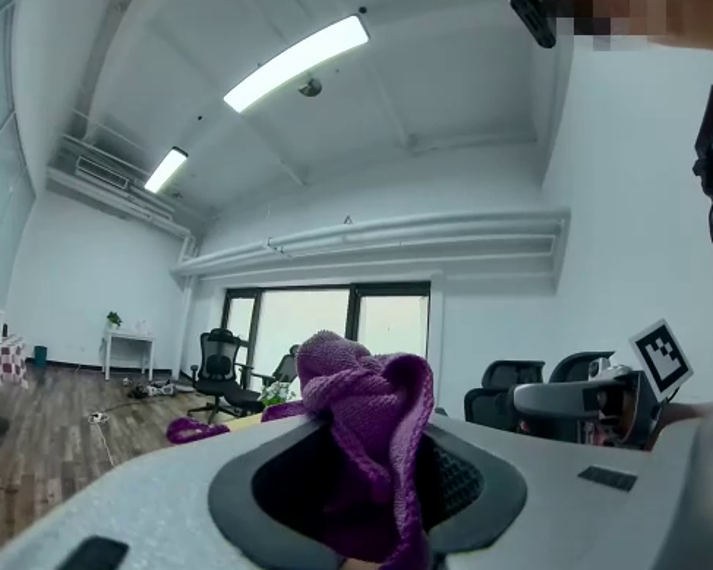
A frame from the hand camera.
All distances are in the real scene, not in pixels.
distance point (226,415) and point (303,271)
Approximately 2.02 meters.
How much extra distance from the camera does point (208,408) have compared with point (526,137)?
Point (208,408) is 0.51 meters farther back.
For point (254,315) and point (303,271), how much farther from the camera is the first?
That's about 0.59 meters.
